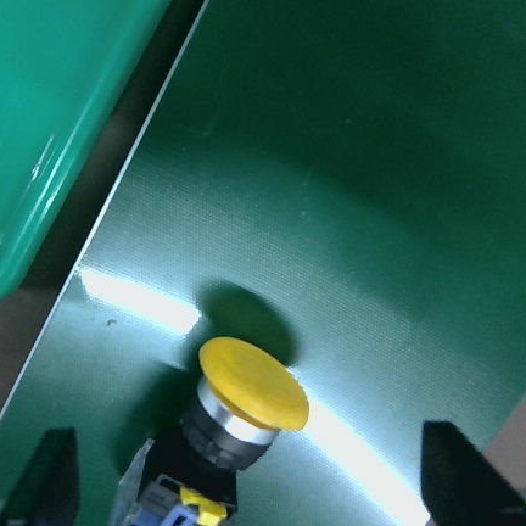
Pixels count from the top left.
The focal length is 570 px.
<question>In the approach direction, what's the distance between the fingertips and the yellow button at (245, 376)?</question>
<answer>About 0.013 meters along the axis.</answer>
